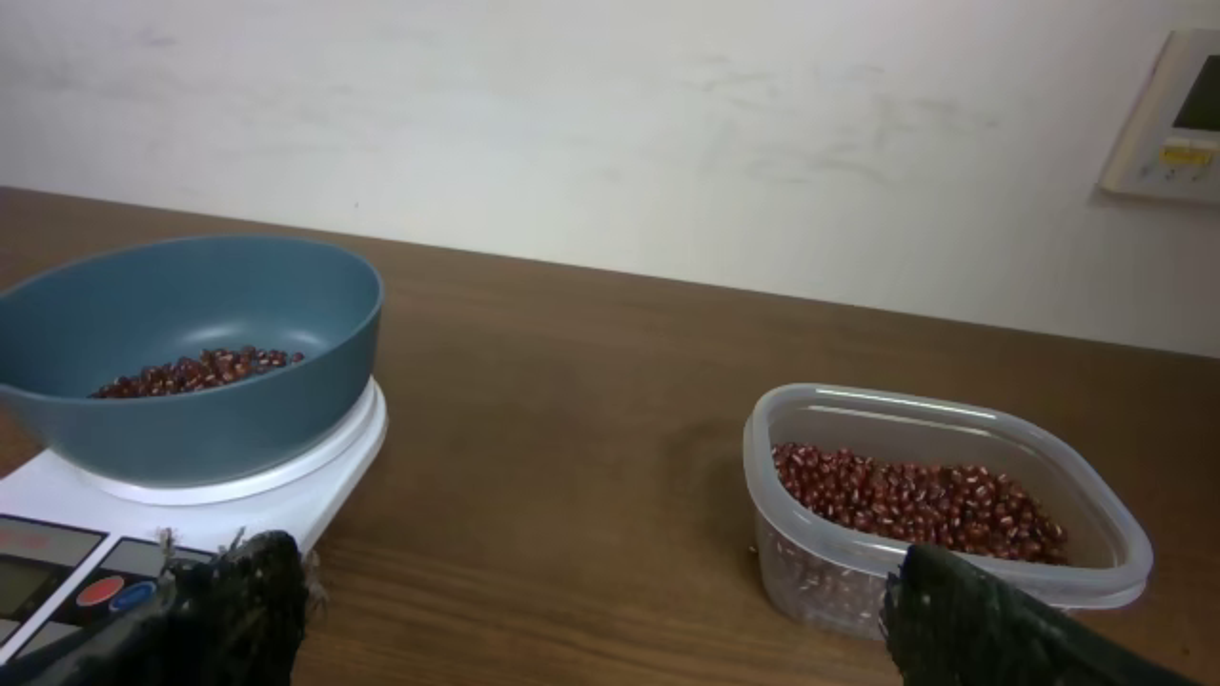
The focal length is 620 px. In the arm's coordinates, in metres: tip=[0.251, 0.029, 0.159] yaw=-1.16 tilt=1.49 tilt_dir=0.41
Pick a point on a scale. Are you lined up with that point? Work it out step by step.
Scale: at (82, 521)
Going straight down, the gripper lands: below the image
Error right in the image ≈ -0.226 m
Error up in the image ≈ 0.134 m
Image right, in the arm's axes = (cos(yaw), sin(yaw)) = (cos(-1.16), sin(-1.16)) = (0.399, -0.917)
Image up, in the arm's axes = (-sin(yaw), cos(yaw)) = (0.917, 0.399)
Move = error right · image right + error up · image up = -0.226 · (0.399, -0.917) + 0.134 · (0.917, 0.399) = (0.033, 0.261) m
Target = tip + move = (0.251, 0.029) + (0.033, 0.261) = (0.284, 0.290) m
Distance to move = √(0.033² + 0.261²) = 0.263 m
Lined up (within 0.02 m)? 0.263 ≥ 0.02, so no
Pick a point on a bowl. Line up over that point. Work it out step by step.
Bowl: at (121, 313)
Going straight down, the gripper lands: below the image
Error right in the image ≈ -0.260 m
Error up in the image ≈ 0.233 m
Image right, in the arm's axes = (cos(yaw), sin(yaw)) = (cos(-1.16), sin(-1.16)) = (0.399, -0.917)
Image up, in the arm's axes = (-sin(yaw), cos(yaw)) = (0.917, 0.399)
Move = error right · image right + error up · image up = -0.260 · (0.399, -0.917) + 0.233 · (0.917, 0.399) = (0.110, 0.331) m
Target = tip + move = (0.251, 0.029) + (0.110, 0.331) = (0.361, 0.360) m
Distance to move = √(0.110² + 0.331²) = 0.349 m
Lined up before the move (within 0.02 m)? 0.349 ≥ 0.02, so no
